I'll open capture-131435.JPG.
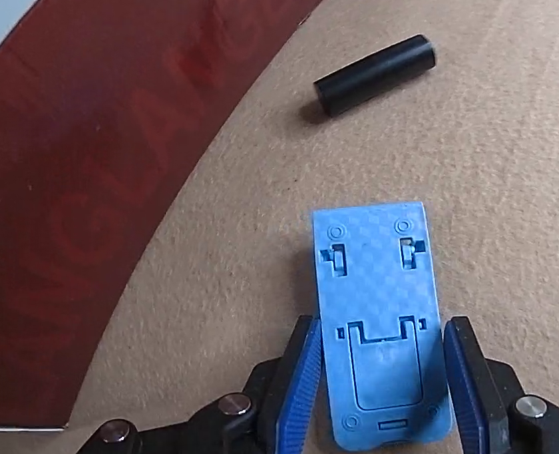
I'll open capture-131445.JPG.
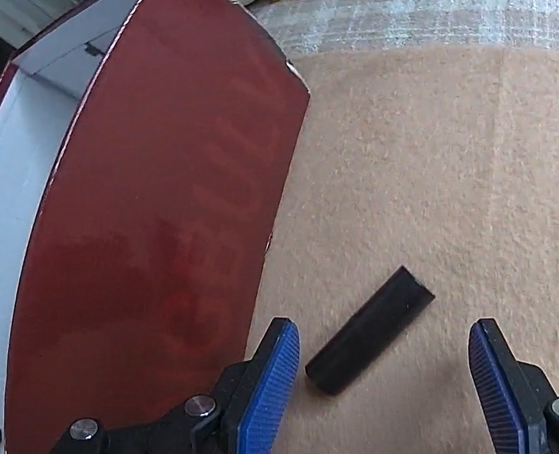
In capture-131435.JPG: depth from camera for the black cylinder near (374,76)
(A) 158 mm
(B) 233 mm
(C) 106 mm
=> (A) 158 mm
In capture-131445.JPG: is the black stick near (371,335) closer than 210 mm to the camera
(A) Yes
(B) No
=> (A) Yes
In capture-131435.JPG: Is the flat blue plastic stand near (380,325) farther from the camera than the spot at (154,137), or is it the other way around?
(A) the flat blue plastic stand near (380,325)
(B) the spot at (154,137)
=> (B) the spot at (154,137)
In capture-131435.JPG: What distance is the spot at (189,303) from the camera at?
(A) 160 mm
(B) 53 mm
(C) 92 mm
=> (A) 160 mm
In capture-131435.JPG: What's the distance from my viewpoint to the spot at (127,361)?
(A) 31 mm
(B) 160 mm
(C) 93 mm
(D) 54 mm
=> (B) 160 mm
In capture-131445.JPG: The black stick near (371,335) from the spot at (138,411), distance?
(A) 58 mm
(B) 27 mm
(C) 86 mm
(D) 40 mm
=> (C) 86 mm
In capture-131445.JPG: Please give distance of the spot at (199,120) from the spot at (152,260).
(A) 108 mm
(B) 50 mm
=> (B) 50 mm
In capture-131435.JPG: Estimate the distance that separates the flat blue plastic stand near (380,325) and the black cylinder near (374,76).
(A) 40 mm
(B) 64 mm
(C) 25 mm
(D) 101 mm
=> (D) 101 mm
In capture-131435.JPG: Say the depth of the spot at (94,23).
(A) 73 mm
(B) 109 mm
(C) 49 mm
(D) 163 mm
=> (B) 109 mm
